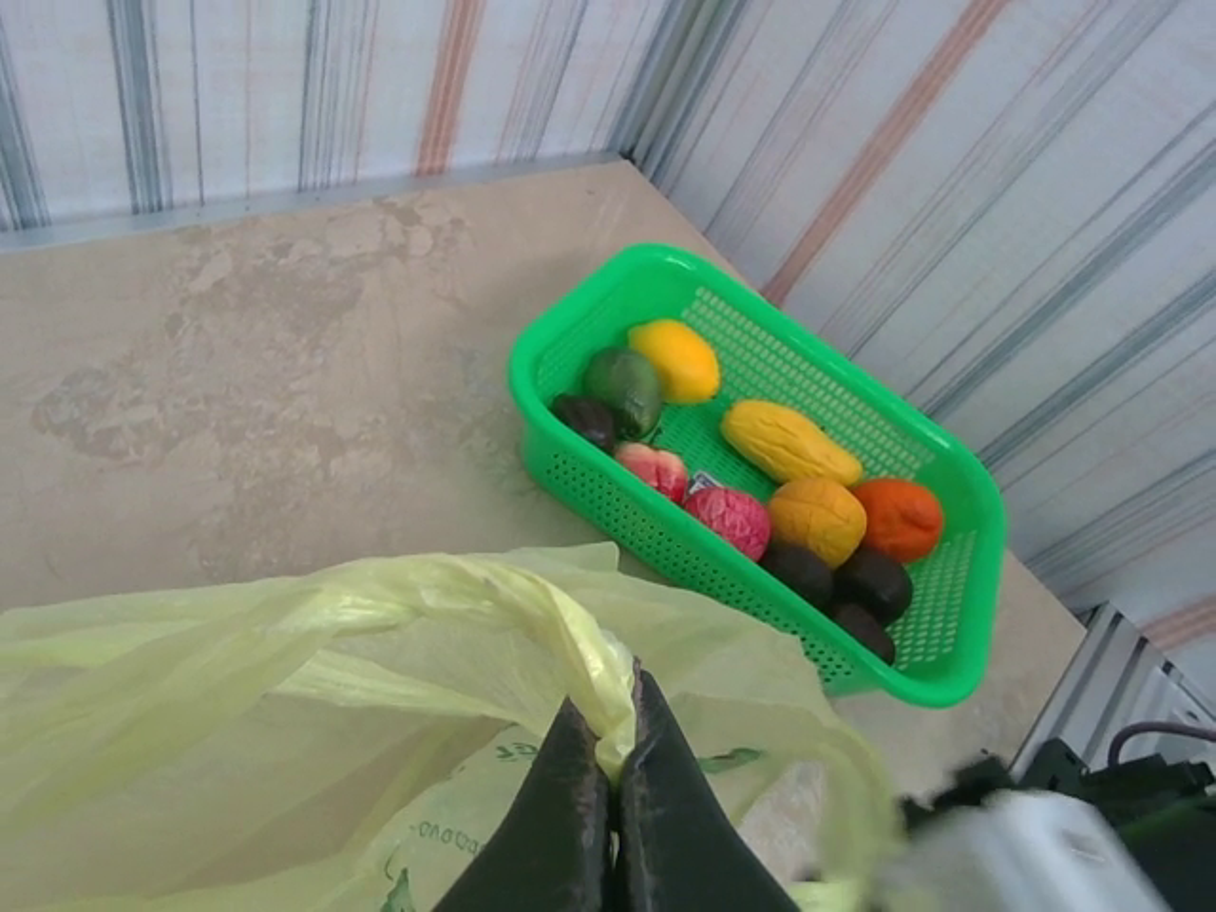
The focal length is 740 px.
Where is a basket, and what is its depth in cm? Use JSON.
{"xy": [770, 360], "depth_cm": 64.2}
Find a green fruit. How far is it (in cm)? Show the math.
Pixel: (618, 379)
Endpoints: (597, 355), (657, 421)
Size in pixels = √((657 − 597)² + (421 − 355)²) = 89 px
Physical size ≈ 7.3 cm
Depth = focal length × physical size ÷ size in pixels = 740 × 7.3 ÷ 89 = 60.7 cm
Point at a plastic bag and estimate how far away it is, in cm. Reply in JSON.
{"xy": [213, 789], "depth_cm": 34.8}
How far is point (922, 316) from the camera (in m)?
0.77
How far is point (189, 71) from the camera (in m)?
0.53
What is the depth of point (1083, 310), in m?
0.67
